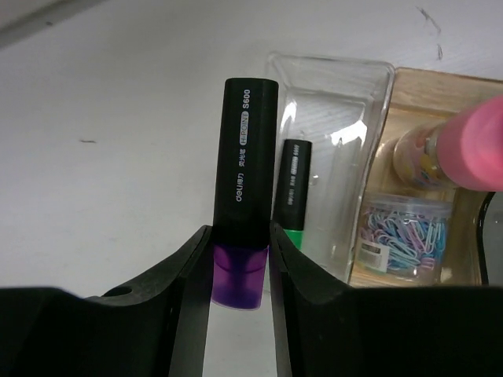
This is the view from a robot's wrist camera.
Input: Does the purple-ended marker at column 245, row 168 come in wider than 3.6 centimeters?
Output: No
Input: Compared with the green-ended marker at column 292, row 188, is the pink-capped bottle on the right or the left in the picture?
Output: Right
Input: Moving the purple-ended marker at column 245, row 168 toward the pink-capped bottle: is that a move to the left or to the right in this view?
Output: Right
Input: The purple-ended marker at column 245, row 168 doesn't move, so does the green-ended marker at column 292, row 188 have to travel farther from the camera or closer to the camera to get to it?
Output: Closer
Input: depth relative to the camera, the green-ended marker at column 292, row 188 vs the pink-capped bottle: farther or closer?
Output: Farther
